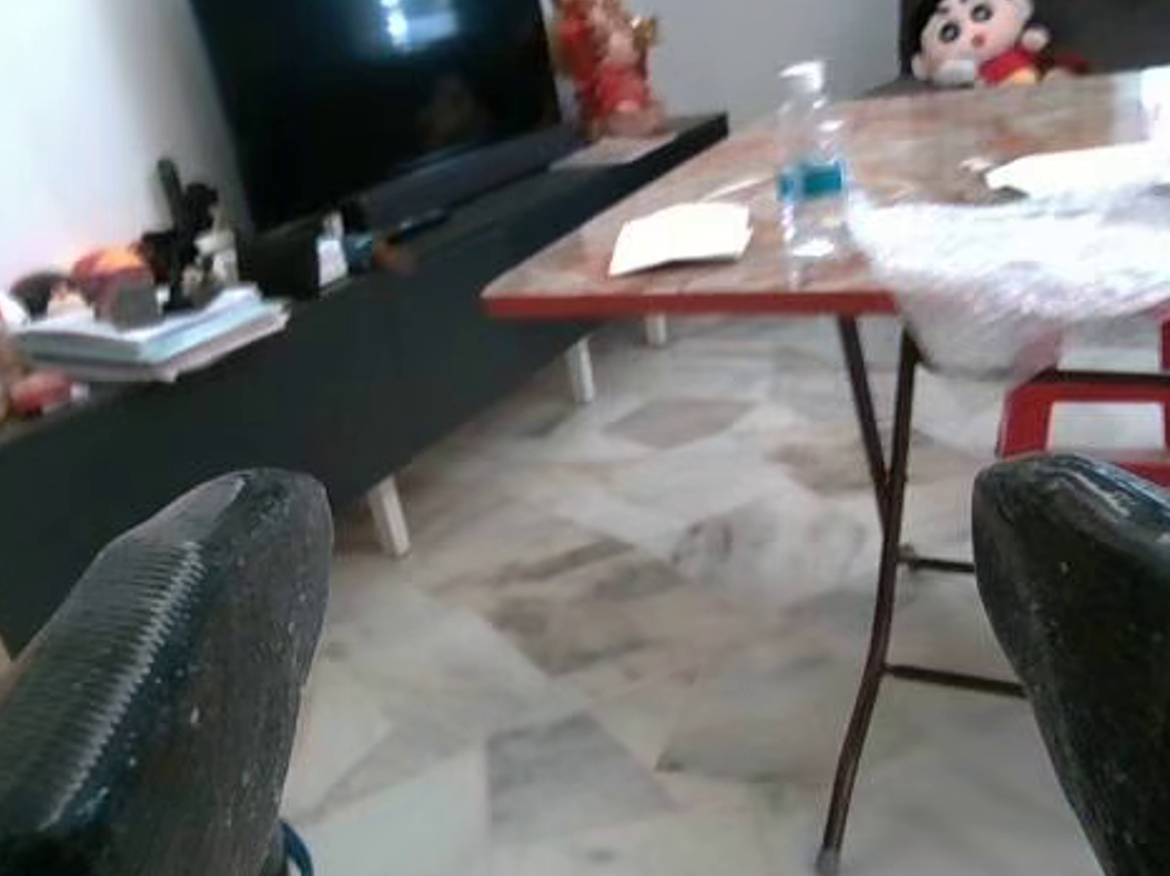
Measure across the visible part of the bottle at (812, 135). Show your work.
Actual size ≈ 13.9 cm
Edges: (812, 61), (812, 254)
Apparent size = 254 - 61 = 193 px
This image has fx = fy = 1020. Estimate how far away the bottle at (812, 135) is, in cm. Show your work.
Depth = focal length · actual size / apparent size = 1020 · 13.9 / 193 = 73.5 cm
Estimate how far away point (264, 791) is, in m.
0.081
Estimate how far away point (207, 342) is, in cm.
130.5
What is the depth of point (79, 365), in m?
1.314
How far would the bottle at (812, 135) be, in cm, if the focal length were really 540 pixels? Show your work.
Depth = focal length · actual size / apparent size = 540 · 13.9 / 193 = 38.9 cm
